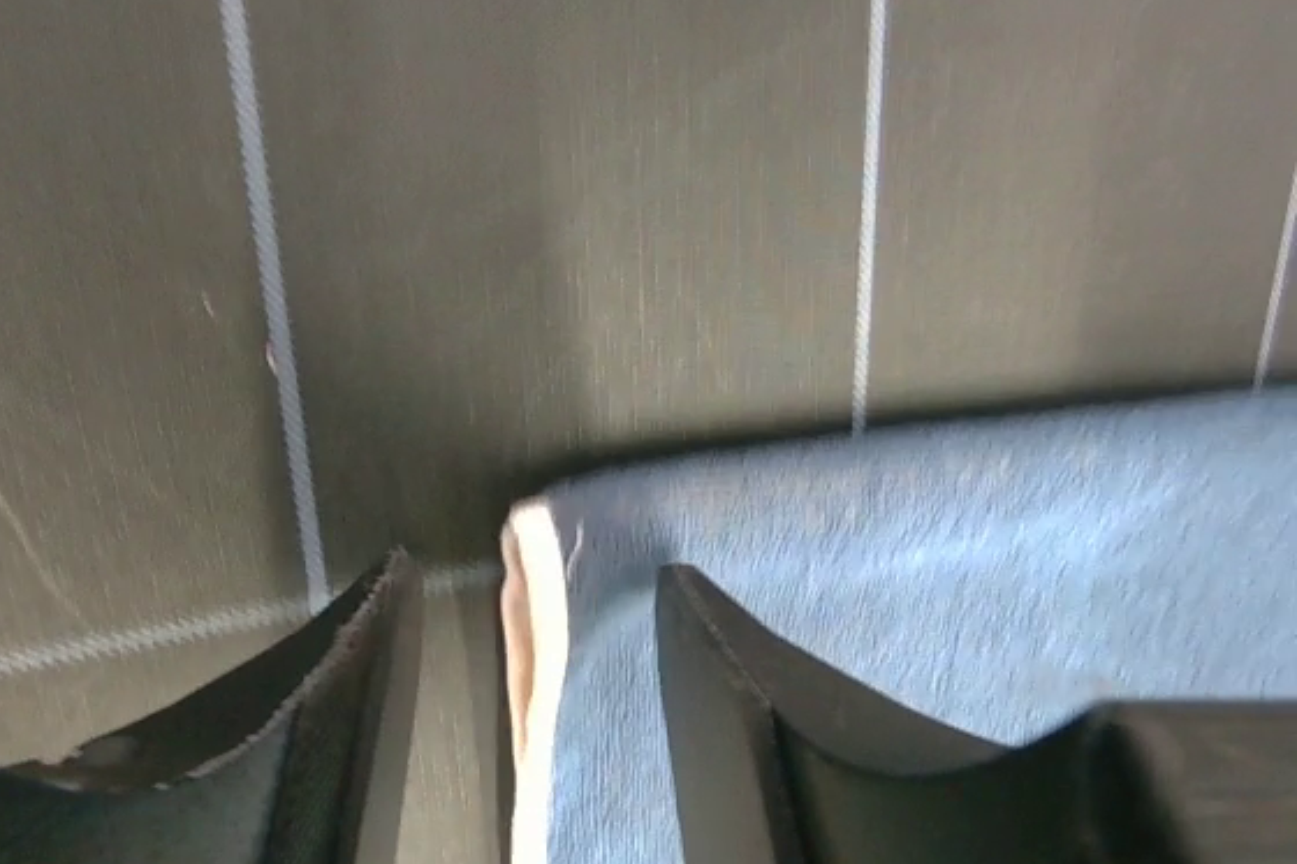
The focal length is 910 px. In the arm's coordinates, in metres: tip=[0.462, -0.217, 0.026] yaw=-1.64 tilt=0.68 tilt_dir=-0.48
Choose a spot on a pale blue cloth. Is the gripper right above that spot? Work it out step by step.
Pale blue cloth: at (1006, 573)
Spot straight below the gripper: (532, 578)
Error right in the image ~ 0.105 m
Error up in the image ~ -0.014 m
Image right, in the arm's axes = (cos(yaw), sin(yaw)) = (cos(-1.64), sin(-1.64)) = (-0.069, -0.998)
Image up, in the arm's axes = (-sin(yaw), cos(yaw)) = (0.998, -0.069)
Move = error right * image right + error up * image up = 0.105 * (-0.069, -0.998) + (-0.014) * (0.998, -0.069) = (-0.021, -0.104) m
Goal = tip + move = (0.462, -0.217) + (-0.021, -0.104) = (0.441, -0.321) m
Length of the move = sqrt((-0.021)**2 + (-0.104)**2) = 0.106 m
Lined up (within 0.02 m)? 0.106 >= 0.02, so no
